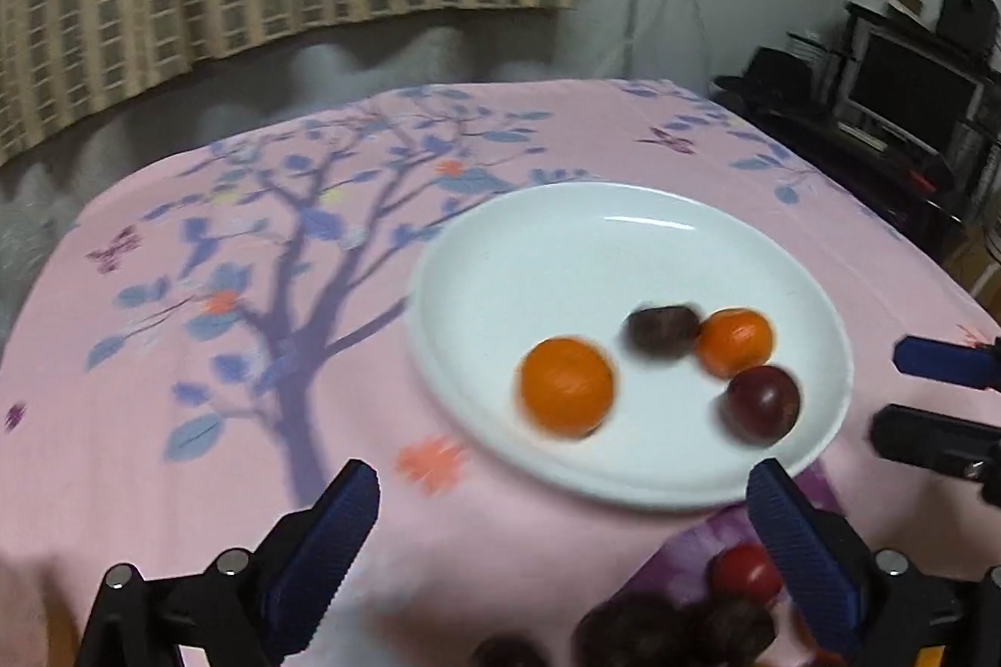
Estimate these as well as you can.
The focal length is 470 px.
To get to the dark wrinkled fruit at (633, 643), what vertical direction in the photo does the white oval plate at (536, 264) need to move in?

Down

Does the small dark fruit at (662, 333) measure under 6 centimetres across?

Yes

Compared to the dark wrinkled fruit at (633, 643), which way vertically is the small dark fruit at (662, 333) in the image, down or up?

Up

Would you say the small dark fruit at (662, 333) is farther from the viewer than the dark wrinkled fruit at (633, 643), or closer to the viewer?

Farther

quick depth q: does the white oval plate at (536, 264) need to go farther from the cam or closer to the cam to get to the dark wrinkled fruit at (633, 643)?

Closer

